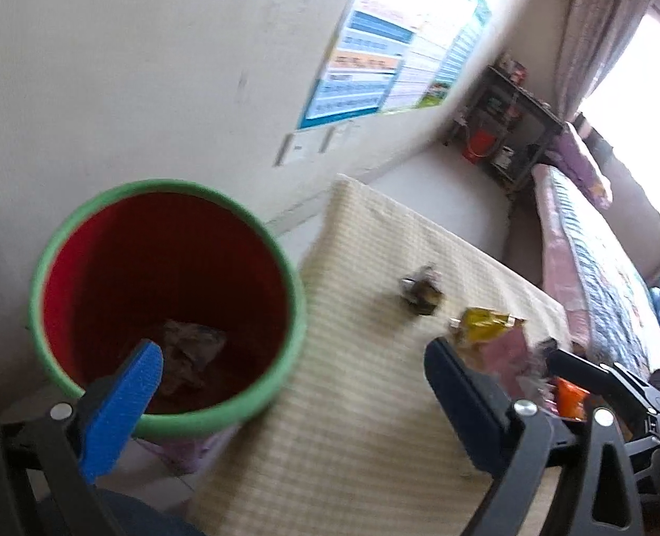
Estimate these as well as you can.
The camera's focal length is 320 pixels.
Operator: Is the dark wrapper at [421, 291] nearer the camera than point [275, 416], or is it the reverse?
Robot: Point [275, 416]
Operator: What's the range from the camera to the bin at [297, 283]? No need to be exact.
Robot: 29 centimeters
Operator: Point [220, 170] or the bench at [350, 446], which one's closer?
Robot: The bench at [350, 446]
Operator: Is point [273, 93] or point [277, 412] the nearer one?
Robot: Point [277, 412]
